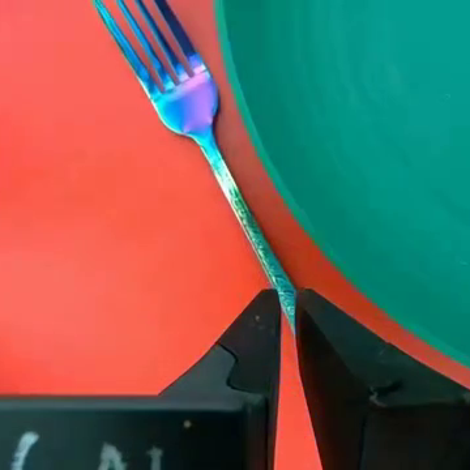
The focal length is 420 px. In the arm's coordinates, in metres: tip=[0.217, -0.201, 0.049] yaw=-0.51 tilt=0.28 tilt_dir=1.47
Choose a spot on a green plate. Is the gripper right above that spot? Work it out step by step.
Green plate: pixel (443, 234)
Going straight down, the gripper lands at: (287, 281)
Error right in the image ~ 0.052 m
Error up in the image ~ 0.018 m
Image right, in the arm's axes = (cos(yaw), sin(yaw)) = (cos(-0.51), sin(-0.51)) = (0.873, -0.488)
Image up, in the arm's axes = (-sin(yaw), cos(yaw)) = (0.488, 0.873)
Move = error right * image right + error up * image up = 0.052 * (0.873, -0.488) + 0.018 * (0.488, 0.873) = (0.054, -0.010) m
Target = tip + move = (0.217, -0.201) + (0.054, -0.010) = (0.271, -0.211) m
Distance to move = sqrt(0.054**2 + (-0.010)**2) = 0.055 m
Lined up (within 0.02 m)? 0.055 >= 0.02, so no
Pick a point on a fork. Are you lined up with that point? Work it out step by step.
Fork: pixel (182, 92)
Going straight down, the gripper lands at: (287, 281)
Error right in the image ~ -0.038 m
Error up in the image ~ 0.067 m
Image right, in the arm's axes = (cos(yaw), sin(yaw)) = (cos(-0.51), sin(-0.51)) = (0.873, -0.488)
Image up, in the arm's axes = (-sin(yaw), cos(yaw)) = (0.488, 0.873)
Move = error right * image right + error up * image up = -0.038 * (0.873, -0.488) + 0.067 * (0.488, 0.873) = (0.000, 0.077) m
Target = tip + move = (0.217, -0.201) + (0.000, 0.077) = (0.217, -0.124) m
Distance to move = sqrt(0.000**2 + 0.077**2) = 0.077 m
Lined up (within 0.02 m)? 0.077 >= 0.02, so no
